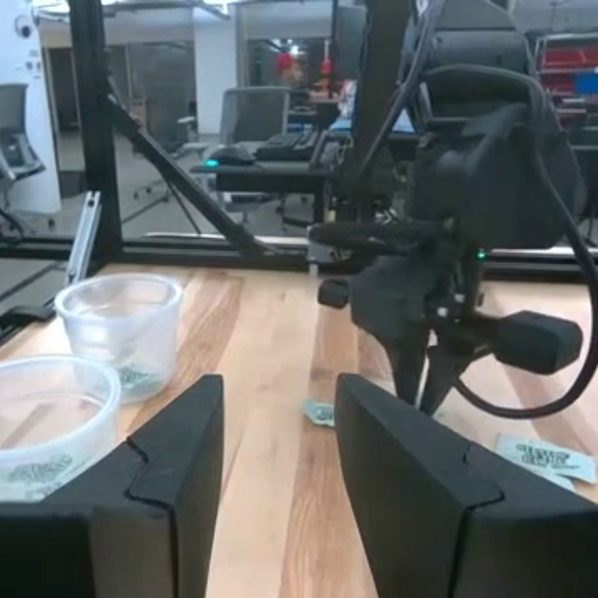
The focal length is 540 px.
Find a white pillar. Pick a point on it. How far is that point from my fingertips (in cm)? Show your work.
Where the fingertips would meet: at (280, 393), depth ~ 10.9 cm
White pillar: at (218, 34), depth ~ 384.2 cm
Ahead = object depth - fingertip depth = 384.2 - 10.9 = 373.3 cm
Right of the fingertips ~ -8.2 cm
Down from the fingertips ~ -193.2 cm
Straight-line distance = sqrt(ahead**2 + right**2 + down**2) = sqrt(373.3**2 + (-8.2)**2 + (-193.2)**2) = 420.4 cm
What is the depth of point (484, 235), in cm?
29.3
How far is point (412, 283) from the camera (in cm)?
33.6
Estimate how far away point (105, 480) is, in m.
0.064
